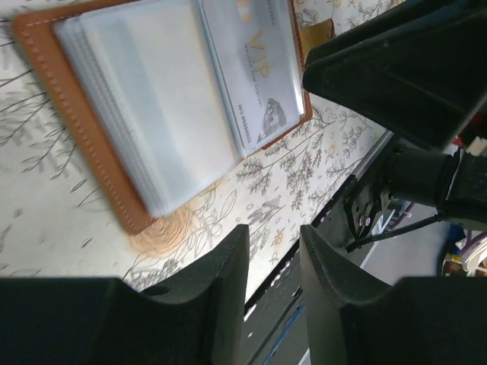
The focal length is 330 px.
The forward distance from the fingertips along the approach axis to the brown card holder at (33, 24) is 4.0 centimeters.
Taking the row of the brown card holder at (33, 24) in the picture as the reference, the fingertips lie below it.
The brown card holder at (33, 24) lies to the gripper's left.
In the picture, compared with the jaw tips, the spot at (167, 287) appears lower.
